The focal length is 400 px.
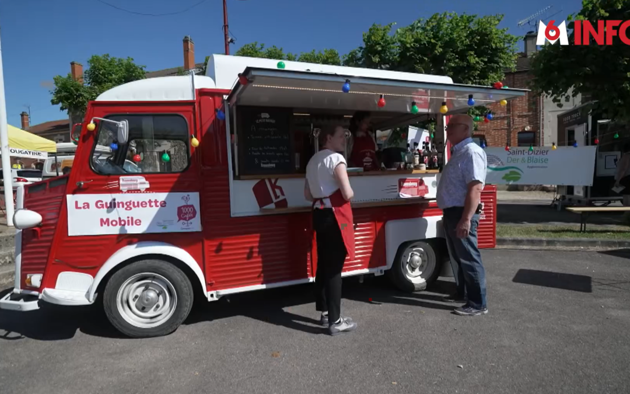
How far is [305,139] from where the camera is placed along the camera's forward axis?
17.5ft

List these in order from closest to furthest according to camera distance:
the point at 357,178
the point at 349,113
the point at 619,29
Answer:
1. the point at 357,178
2. the point at 349,113
3. the point at 619,29

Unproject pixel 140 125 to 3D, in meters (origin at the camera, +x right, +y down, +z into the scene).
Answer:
(-1.66, -0.68, 3.78)

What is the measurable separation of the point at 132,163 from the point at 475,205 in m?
3.34

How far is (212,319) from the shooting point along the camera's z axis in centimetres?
422

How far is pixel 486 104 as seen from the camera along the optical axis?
4930mm

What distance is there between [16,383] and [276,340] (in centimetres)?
204

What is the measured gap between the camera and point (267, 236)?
408cm

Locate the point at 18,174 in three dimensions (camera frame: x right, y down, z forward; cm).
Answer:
(-1391, -104, 1859)

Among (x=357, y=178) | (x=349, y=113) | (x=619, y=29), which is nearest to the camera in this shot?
(x=357, y=178)

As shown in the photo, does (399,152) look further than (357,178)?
Yes

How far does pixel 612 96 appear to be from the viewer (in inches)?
333

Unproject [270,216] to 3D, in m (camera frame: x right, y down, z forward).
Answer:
(-0.46, 0.20, 4.10)

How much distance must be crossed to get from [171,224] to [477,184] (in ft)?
9.85

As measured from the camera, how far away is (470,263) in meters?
4.08

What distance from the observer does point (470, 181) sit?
12.9 feet

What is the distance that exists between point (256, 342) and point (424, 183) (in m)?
2.74

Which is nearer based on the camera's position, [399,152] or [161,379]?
[161,379]

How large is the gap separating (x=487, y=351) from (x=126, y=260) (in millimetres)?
3298

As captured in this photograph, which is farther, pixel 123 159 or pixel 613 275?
pixel 613 275

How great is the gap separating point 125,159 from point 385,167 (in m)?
3.26

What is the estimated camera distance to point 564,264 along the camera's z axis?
6.15m

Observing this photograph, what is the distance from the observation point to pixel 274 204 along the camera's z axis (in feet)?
13.4
